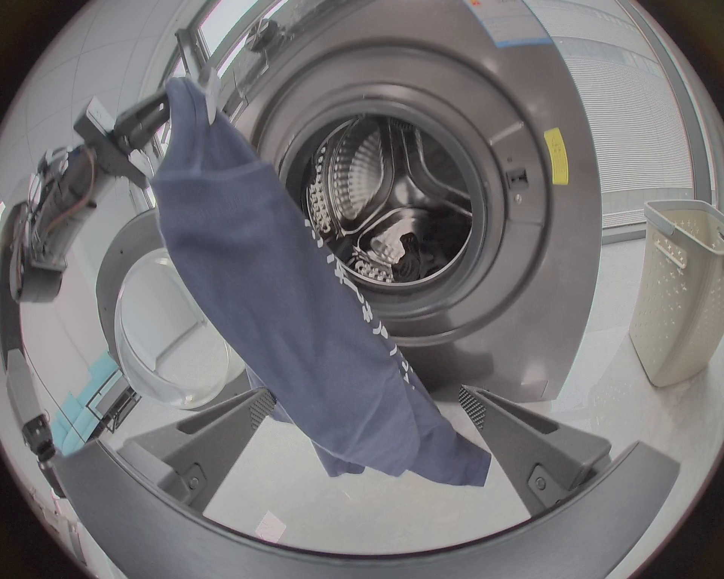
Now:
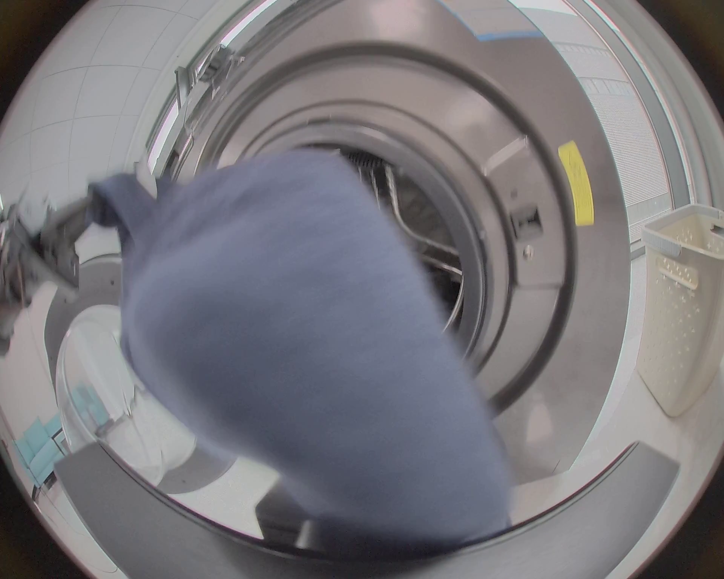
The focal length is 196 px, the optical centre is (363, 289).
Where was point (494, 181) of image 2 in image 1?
[496, 149]
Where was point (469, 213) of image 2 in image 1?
[476, 169]
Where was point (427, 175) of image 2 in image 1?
[448, 142]
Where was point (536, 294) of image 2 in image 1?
[523, 228]
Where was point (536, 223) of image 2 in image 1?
[524, 180]
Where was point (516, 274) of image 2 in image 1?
[509, 213]
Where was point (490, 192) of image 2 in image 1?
[493, 156]
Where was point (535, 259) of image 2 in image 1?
[523, 204]
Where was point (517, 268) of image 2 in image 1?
[509, 209]
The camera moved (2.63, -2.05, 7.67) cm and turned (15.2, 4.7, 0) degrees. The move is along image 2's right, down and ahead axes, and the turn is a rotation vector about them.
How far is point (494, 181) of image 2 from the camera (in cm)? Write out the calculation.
Same point in image 1: (496, 149)
Lens distortion: too large to triangulate
Depth by eye ~ 11.2 cm
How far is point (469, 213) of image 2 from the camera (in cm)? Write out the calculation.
Same point in image 1: (476, 169)
Lens distortion: too large to triangulate
Depth by eye ~ 12.4 cm
